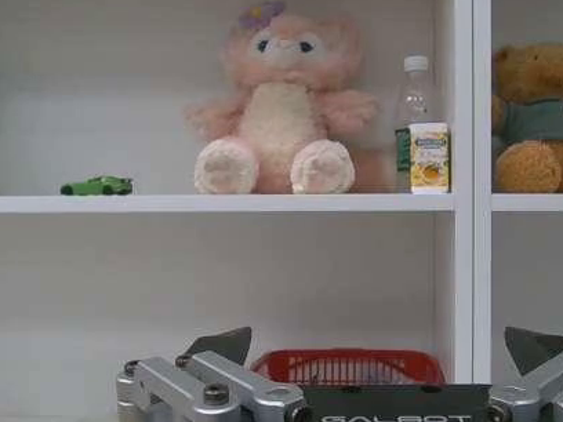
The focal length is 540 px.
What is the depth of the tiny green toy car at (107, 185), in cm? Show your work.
Physical size ≈ 8.1 cm
Edges: (62, 185), (133, 185)
Size in the image = 133 - 62 = 71 px
Distance = focal length * physical size / size in the image = 540 * 8.1 / 71 = 61.6 cm
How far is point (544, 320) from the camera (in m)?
0.814
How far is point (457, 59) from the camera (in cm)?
57.4
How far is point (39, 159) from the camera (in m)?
0.846
